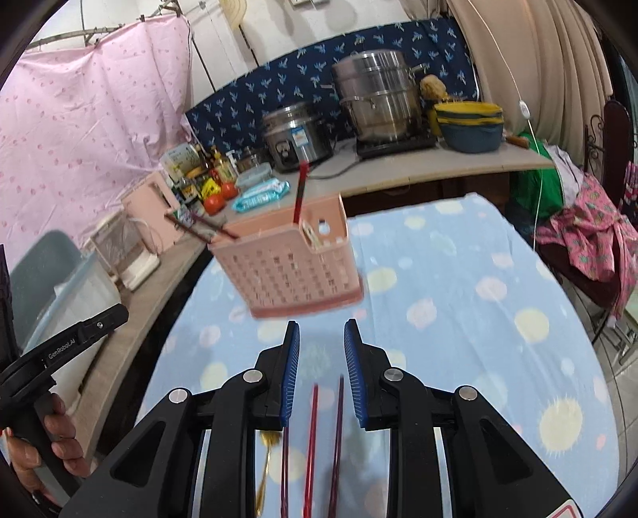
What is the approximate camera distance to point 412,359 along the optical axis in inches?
10.10

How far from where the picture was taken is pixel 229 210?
2.744 ft

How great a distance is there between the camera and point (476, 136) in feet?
1.758

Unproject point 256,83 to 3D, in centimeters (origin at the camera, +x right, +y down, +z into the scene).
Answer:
(-30.4, -87.0, 89.8)

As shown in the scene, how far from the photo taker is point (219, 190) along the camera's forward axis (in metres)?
0.995

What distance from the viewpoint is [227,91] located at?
929 mm

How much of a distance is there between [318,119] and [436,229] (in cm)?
67.9

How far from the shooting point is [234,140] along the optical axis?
3.746ft

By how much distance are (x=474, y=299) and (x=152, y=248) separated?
0.864 metres

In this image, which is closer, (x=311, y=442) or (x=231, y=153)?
(x=311, y=442)

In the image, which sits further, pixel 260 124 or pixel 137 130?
pixel 260 124

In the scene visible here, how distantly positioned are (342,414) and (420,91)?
99.3 cm

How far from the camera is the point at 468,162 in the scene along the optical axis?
1.823ft

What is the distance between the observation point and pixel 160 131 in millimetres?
871

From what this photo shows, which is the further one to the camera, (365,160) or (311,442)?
(365,160)

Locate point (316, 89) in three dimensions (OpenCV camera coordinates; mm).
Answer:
(-18, -808, 905)

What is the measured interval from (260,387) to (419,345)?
0.244 metres

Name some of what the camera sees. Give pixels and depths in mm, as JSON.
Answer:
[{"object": "gold spoon", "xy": [266, 458], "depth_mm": 211}]
